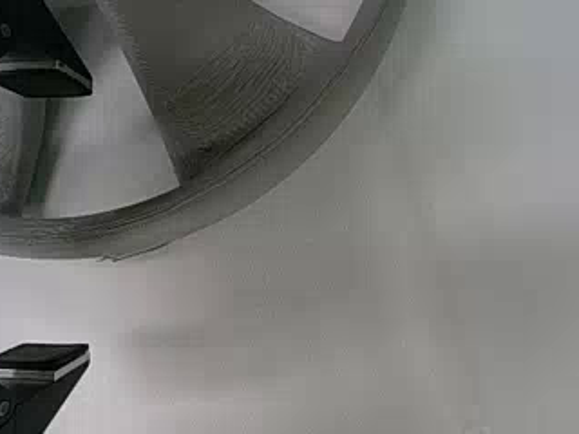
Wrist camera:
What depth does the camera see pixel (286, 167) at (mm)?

153 millimetres

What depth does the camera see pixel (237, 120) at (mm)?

173 millimetres

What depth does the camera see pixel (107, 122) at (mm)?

187 millimetres

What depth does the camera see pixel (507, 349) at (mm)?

175 millimetres

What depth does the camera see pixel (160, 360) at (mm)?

181 millimetres

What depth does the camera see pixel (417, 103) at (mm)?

186 millimetres

